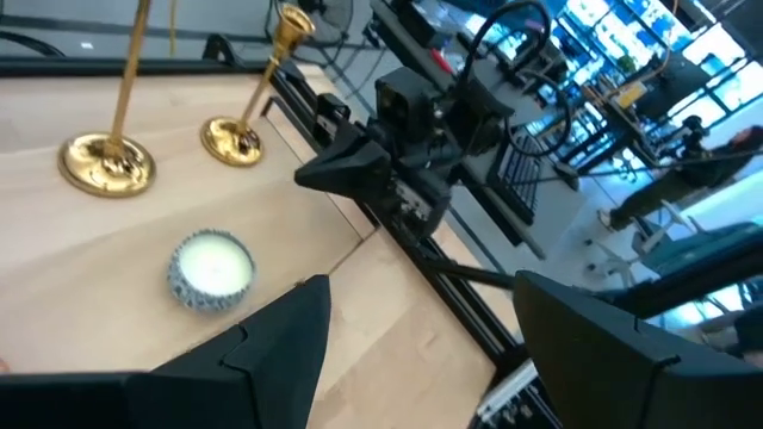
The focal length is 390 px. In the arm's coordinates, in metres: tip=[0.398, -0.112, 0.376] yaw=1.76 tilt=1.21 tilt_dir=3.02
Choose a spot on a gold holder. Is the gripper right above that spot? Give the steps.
Gold holder: at (231, 142)
Spot straight below the gripper: below the picture
Offset right in the picture ≈ -0.039 m
Offset up in the picture ≈ 0.272 m
Picture right, in the arm's axes = (cos(yaw), sin(yaw)) = (cos(1.76), sin(1.76)) = (-0.188, 0.982)
Picture up, in the arm's axes = (-sin(yaw), cos(yaw)) = (-0.982, -0.188)
Move = offset right · picture right + offset up · picture up = -0.039 · (-0.188, 0.982) + 0.272 · (-0.982, -0.188) = (-0.260, -0.089) m
New position = tip + move = (0.398, -0.112) + (-0.260, -0.089) = (0.138, -0.201) m
Length of the move = √((-0.260)² + (-0.089)²) = 0.275 m
Lined up (within 0.02 m)? 0.275 ≥ 0.02, so no
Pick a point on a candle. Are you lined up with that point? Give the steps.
Candle: at (210, 275)
Spot straight below the gripper: below the picture
Offset right in the picture ≈ -0.017 m
Offset up in the picture ≈ 0.103 m
Picture right, in the arm's axes = (cos(yaw), sin(yaw)) = (cos(1.76), sin(1.76)) = (-0.188, 0.982)
Picture up, in the arm's axes = (-sin(yaw), cos(yaw)) = (-0.982, -0.188)
Move = offset right · picture right + offset up · picture up = -0.017 · (-0.188, 0.982) + 0.103 · (-0.982, -0.188) = (-0.098, -0.036) m
New position = tip + move = (0.398, -0.112) + (-0.098, -0.036) = (0.300, -0.148) m
Length of the move = √((-0.098)² + (-0.036)²) = 0.104 m
Lined up (within 0.02 m)? 0.104 ≥ 0.02, so no
